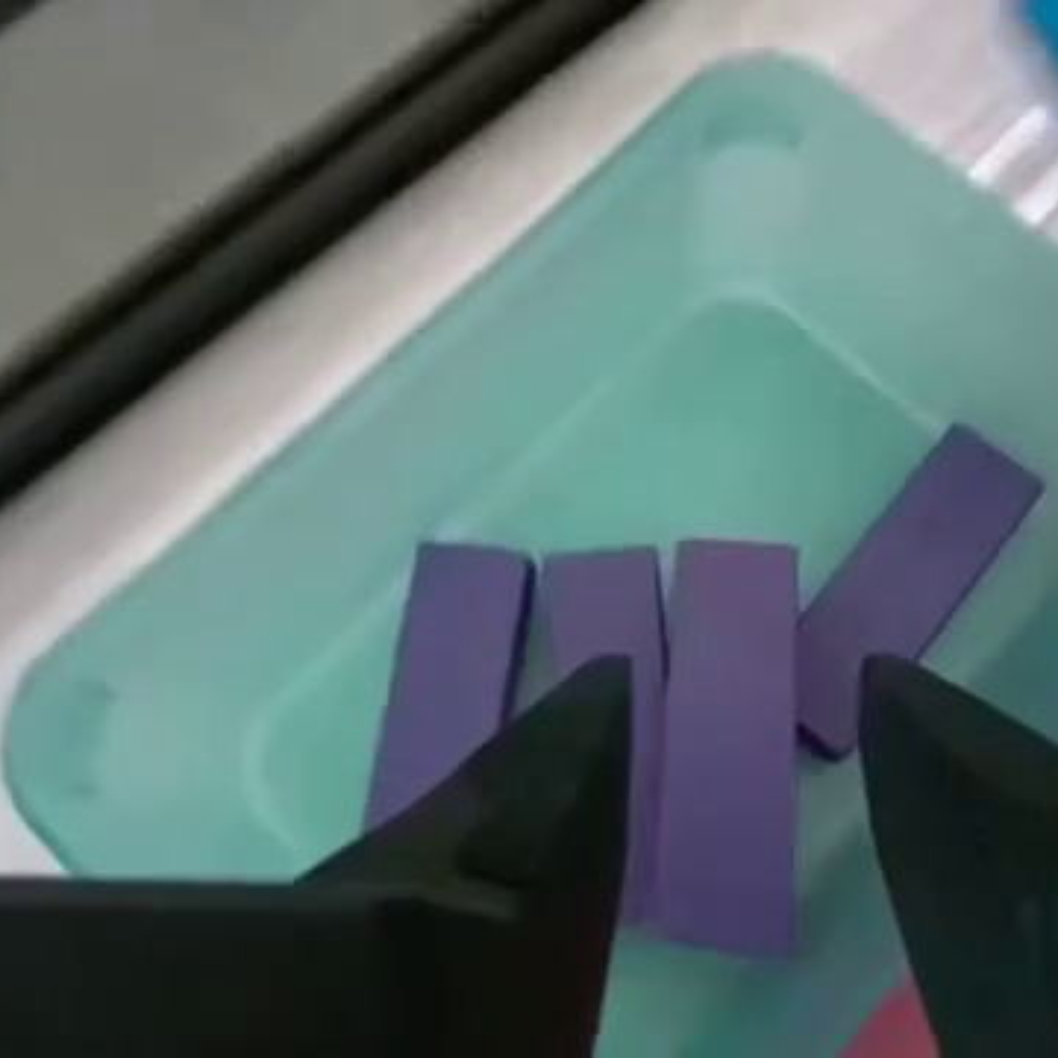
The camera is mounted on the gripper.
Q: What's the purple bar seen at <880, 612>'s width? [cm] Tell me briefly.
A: Around 2.4 cm across.
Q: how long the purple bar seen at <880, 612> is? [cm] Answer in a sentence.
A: I'd say 7.3 cm.
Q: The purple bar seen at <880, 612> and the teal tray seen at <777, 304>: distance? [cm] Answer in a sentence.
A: I get 8.3 cm.
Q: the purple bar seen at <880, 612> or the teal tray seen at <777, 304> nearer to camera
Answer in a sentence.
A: That's the purple bar.
